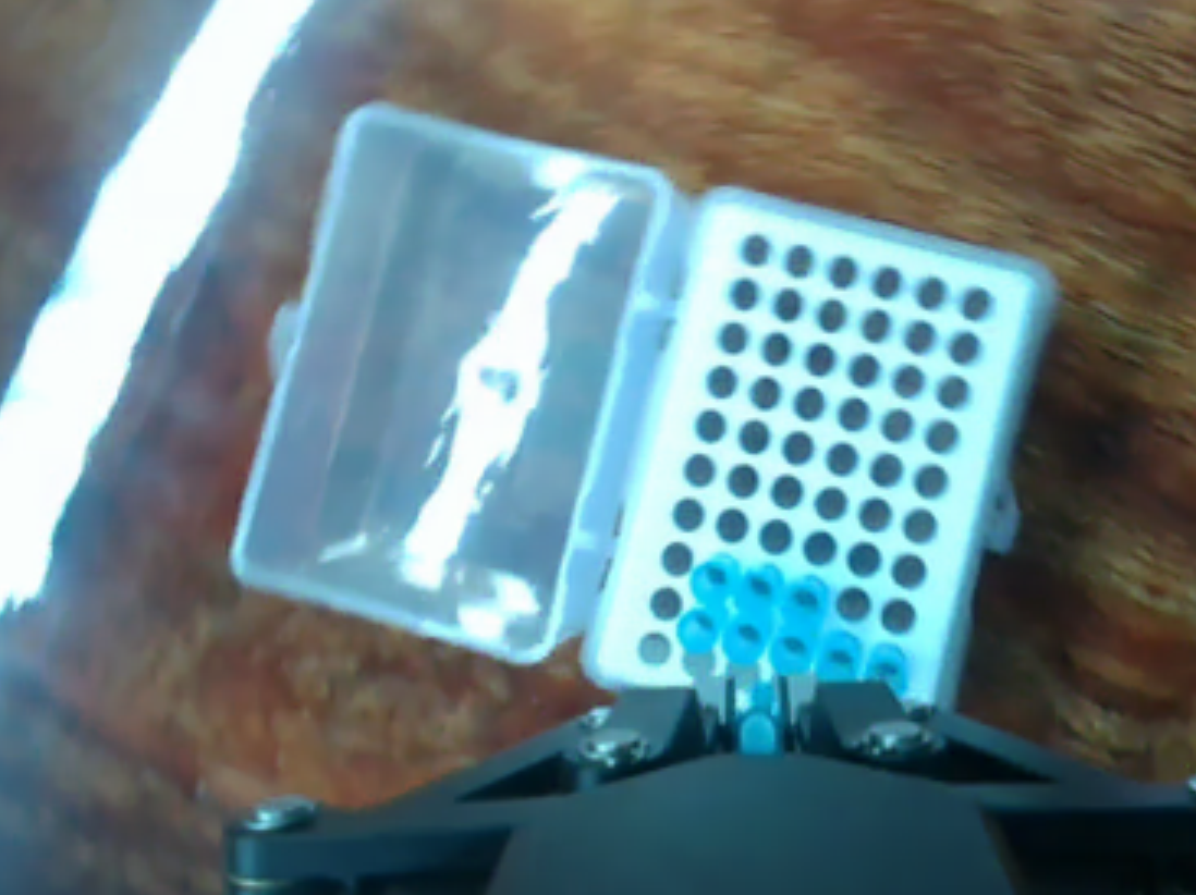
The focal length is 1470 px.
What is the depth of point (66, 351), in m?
0.412
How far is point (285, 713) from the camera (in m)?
0.403
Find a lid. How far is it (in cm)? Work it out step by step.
Position in the image: (468, 370)
Edges: (400, 625), (526, 144)
Apparent span = sqrt((526 - 400)**2 + (625 - 144)**2) = 497 px
Physical span ~ 13.5 cm
Depth = focal length * physical span / apparent span = 1470 * 13.5 / 497 = 39.9 cm
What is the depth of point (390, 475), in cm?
40.2
